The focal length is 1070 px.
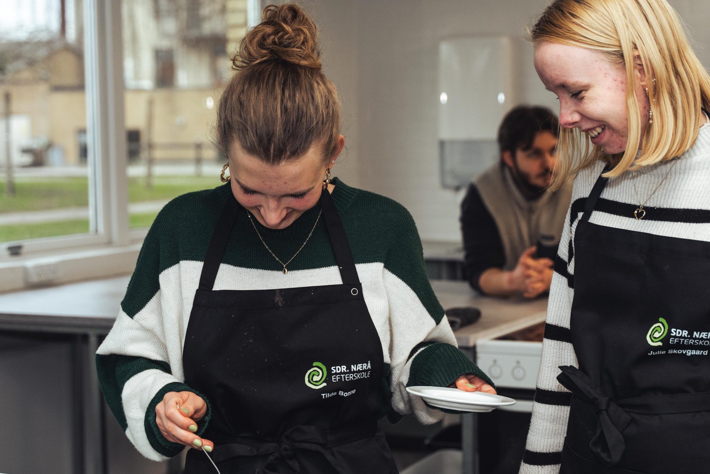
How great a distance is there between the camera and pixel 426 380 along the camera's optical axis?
5.43 feet

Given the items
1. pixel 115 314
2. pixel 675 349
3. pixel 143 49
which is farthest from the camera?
pixel 143 49

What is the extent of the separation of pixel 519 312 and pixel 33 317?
5.18ft

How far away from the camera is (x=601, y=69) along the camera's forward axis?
4.94 ft

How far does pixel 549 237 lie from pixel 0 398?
6.67 feet

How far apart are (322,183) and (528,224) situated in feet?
6.98

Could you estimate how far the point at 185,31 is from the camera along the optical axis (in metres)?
5.39

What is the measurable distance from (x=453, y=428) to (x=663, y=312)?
257cm

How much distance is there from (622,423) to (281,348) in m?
0.54

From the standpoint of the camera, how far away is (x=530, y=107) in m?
3.62

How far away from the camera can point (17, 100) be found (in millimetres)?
4509

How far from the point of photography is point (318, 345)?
5.55 ft

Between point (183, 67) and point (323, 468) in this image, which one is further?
point (183, 67)

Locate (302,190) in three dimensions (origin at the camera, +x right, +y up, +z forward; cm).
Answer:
(-8, 7, 161)

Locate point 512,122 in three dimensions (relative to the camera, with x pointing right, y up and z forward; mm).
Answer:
(525, 381, 3537)

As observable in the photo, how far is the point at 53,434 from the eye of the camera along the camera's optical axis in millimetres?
4166

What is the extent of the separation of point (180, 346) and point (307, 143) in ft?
1.27

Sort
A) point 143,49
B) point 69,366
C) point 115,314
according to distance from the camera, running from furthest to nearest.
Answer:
1. point 143,49
2. point 69,366
3. point 115,314

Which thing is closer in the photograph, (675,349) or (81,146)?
(675,349)

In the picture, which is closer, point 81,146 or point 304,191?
point 304,191

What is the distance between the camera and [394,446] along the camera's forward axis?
15.0 feet

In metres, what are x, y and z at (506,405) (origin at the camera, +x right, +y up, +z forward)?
(0.20, -0.23, 1.43)

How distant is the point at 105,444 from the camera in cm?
366
